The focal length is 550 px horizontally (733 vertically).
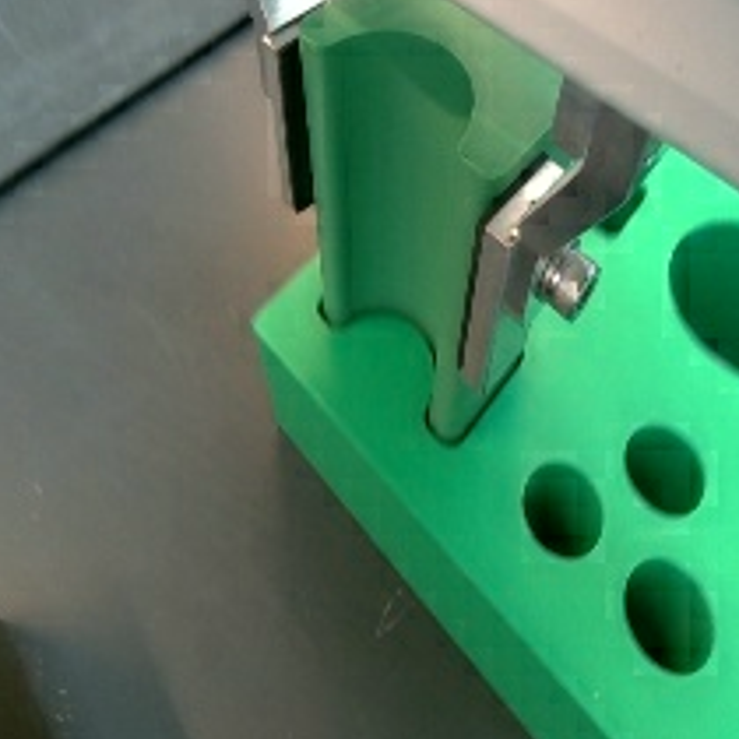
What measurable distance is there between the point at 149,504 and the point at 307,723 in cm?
8.7

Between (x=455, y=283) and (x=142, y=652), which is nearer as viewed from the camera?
(x=455, y=283)

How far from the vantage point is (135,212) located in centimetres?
28.2

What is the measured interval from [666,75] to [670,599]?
0.407 feet

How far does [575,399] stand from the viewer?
16.6 centimetres

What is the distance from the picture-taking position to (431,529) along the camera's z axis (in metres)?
0.151

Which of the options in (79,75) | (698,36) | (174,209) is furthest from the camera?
(79,75)

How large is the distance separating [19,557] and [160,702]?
0.073 metres

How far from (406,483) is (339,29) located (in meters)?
0.092

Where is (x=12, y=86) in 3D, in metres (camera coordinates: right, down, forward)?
(-0.191, -0.114, 0.290)

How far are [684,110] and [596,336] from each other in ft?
0.389

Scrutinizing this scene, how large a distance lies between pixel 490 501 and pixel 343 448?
0.047 metres

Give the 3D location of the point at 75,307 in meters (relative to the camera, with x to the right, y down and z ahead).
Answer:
(-0.138, -0.022, 0.256)

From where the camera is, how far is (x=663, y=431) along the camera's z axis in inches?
6.36

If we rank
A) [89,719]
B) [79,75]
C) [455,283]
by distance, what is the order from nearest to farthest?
[455,283], [89,719], [79,75]

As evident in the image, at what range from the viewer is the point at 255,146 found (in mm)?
301

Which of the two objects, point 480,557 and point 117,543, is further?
point 117,543

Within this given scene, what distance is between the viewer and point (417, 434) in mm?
163

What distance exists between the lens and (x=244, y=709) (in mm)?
179

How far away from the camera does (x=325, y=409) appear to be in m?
0.169

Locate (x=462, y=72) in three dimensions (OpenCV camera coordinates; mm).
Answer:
(21, -51, 126)

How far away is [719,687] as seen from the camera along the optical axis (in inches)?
5.12

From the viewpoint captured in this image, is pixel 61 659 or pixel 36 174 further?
pixel 36 174
